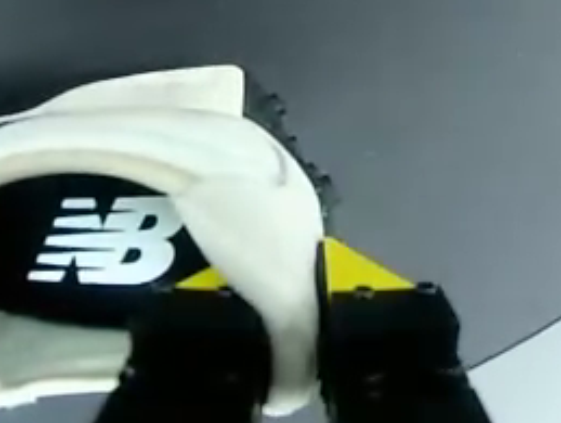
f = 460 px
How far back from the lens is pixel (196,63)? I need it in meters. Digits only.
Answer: 0.20
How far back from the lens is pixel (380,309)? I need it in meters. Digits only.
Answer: 0.09
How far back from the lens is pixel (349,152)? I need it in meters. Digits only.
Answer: 0.23
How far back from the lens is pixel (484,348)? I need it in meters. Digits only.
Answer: 0.31
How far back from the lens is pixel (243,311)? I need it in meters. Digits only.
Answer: 0.09
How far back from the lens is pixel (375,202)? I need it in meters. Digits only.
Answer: 0.24
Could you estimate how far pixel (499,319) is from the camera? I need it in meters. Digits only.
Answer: 0.30
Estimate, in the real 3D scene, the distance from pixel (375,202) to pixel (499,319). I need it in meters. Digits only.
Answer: 0.15
